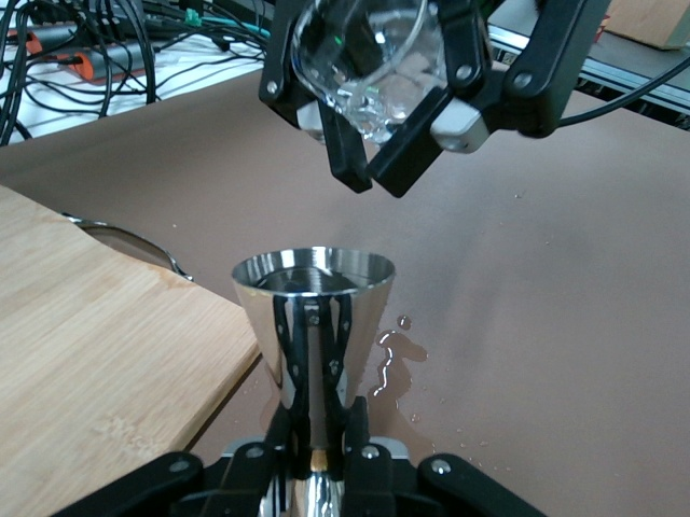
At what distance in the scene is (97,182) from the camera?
342 millimetres

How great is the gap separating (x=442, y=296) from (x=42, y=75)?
50.9 cm

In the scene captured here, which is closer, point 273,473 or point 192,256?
point 273,473

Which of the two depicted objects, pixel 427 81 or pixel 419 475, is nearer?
pixel 419 475

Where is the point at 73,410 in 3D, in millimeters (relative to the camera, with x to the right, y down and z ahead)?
(-125, 67, 188)

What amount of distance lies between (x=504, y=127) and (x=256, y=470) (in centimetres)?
15.0

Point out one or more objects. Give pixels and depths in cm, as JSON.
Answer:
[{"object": "jigger", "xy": [313, 323], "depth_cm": 10.1}]

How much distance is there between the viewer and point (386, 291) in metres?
0.112

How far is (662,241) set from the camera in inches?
19.45

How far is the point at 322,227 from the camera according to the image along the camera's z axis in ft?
1.196

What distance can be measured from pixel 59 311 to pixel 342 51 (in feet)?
0.655

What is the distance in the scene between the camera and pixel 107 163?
1.201ft

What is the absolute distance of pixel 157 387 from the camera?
8.10 inches

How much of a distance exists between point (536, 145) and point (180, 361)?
0.624m

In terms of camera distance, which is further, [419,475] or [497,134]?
[497,134]

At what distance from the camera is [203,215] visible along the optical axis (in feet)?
1.116

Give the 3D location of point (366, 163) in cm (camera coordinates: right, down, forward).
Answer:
(0.9, -5.0, 20.8)

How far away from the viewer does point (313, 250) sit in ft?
0.458
